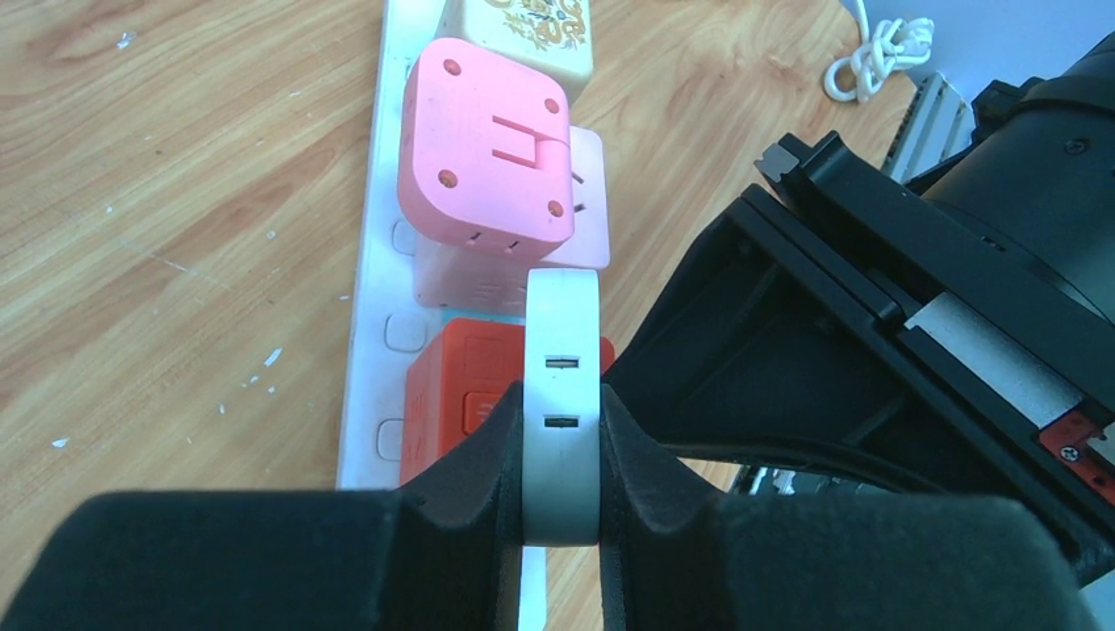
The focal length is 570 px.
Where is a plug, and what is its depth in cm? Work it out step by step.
Location: (485, 161)
Edges: (402, 143), (569, 155)
Apparent size = √((569 − 402)² + (155 − 143)²) = 167 px
Real size ≈ 5.4 cm
Distance = focal length × real size / apparent size = 570 × 5.4 / 167 = 18.4 cm
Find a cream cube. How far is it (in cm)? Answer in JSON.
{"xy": [535, 32], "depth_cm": 21.9}
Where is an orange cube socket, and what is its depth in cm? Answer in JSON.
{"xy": [462, 373], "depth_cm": 17.2}
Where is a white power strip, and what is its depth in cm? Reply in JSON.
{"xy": [396, 325], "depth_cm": 22.0}
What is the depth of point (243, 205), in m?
0.241
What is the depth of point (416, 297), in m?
0.223
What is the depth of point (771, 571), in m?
0.031
